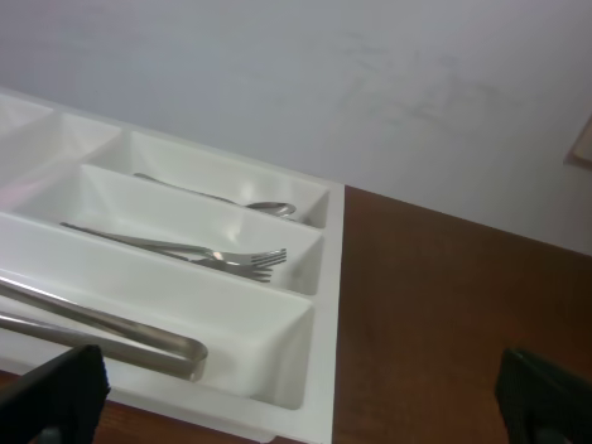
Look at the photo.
How far off is the metal fork located at (268, 259) from the hand's fingertips? Tell me briefly.
Answer:
Looks like 29.9cm.
